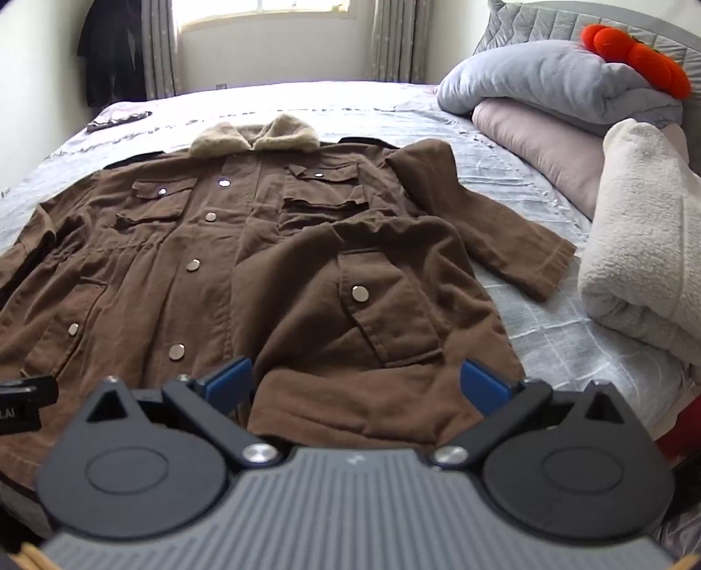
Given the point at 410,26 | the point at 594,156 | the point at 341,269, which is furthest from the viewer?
the point at 410,26

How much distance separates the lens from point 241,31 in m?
1.734

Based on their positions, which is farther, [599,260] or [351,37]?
[351,37]

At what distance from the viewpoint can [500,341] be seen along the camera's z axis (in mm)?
234

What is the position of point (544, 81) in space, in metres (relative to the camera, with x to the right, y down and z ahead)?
(0.414, -0.446, 0.515)

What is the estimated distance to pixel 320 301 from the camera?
27.2cm

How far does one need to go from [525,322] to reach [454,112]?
97.1 centimetres

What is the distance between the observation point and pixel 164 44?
152.9cm

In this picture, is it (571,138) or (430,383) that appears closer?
(430,383)

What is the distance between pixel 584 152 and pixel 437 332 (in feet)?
1.795

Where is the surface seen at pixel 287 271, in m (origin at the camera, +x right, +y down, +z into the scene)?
(-0.060, -0.015, 0.290)

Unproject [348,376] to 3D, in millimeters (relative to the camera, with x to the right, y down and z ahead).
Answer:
(-4, 66, 235)

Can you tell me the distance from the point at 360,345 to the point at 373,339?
11 millimetres

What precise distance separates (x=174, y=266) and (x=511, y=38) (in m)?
1.727

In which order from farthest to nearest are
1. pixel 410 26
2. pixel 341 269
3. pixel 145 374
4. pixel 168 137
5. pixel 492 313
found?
pixel 410 26
pixel 168 137
pixel 341 269
pixel 492 313
pixel 145 374

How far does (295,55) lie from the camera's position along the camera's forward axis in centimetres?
196.1

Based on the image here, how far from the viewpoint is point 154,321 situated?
0.257m

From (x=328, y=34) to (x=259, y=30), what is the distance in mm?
516

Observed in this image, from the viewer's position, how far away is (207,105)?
1.006 m

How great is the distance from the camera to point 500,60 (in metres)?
0.640

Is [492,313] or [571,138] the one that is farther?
[571,138]

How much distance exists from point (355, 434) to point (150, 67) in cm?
262.4

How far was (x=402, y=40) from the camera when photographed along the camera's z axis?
1.892 metres
